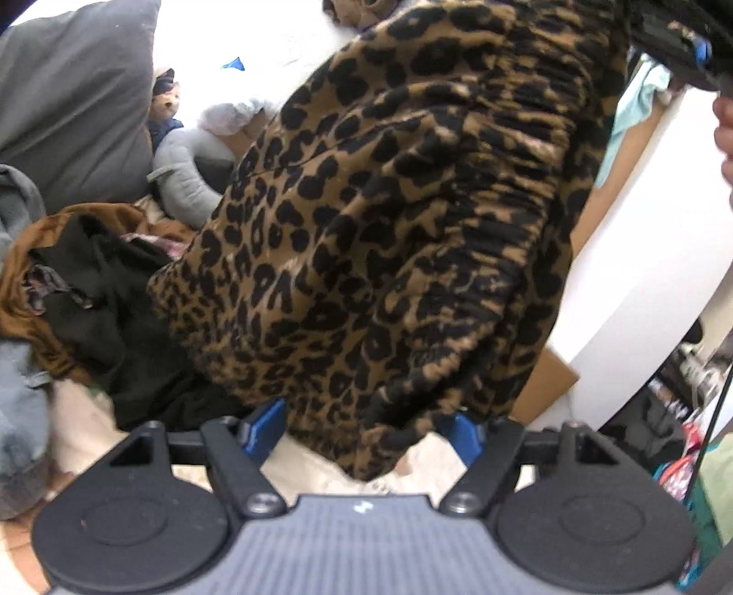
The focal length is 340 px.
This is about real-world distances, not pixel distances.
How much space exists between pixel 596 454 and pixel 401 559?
6.4cm

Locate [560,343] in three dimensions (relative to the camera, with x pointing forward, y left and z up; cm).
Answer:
(72.6, -47.4, -6.0)

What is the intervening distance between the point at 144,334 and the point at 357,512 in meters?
0.37

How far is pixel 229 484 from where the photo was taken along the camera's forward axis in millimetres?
62

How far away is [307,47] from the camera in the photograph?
1.774 feet

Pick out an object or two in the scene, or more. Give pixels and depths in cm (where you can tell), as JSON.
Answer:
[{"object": "grey neck pillow", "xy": [183, 179], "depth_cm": 50.0}, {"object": "pale bed sheet", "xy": [302, 462]}, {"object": "leopard-print garment", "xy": [393, 219]}]

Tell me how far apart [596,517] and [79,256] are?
431 millimetres

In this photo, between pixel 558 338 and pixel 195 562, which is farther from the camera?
pixel 558 338

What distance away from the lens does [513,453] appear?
0.240 feet

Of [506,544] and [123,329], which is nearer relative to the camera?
[506,544]

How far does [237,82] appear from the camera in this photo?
55.4 cm

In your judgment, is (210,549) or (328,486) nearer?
(210,549)

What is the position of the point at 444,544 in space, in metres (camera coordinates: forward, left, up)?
(0.045, -0.013, -0.037)

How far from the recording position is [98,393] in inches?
10.30

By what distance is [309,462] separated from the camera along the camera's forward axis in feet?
1.31

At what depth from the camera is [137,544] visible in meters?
0.04

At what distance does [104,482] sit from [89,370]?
292mm

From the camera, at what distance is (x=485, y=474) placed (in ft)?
0.21
